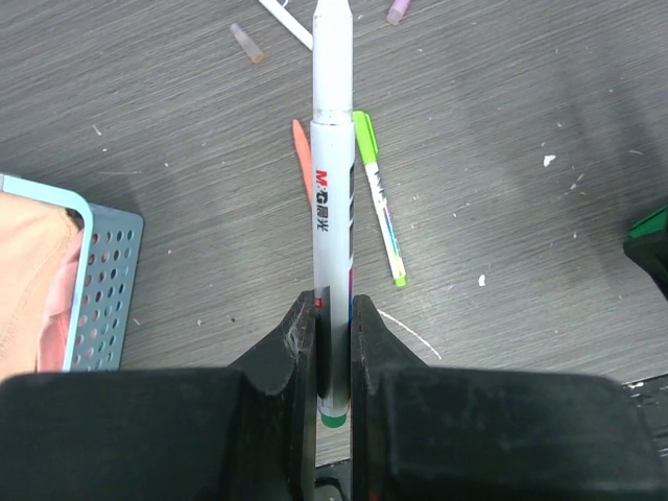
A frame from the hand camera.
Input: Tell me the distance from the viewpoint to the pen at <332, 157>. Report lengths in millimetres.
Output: 97
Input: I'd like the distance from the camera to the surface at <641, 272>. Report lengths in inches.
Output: 12.5
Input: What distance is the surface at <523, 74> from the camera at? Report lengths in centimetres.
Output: 31.2
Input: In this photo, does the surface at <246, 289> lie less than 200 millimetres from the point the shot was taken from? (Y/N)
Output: N
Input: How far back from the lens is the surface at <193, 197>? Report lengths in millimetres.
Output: 341
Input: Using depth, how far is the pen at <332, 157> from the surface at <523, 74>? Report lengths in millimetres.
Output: 283
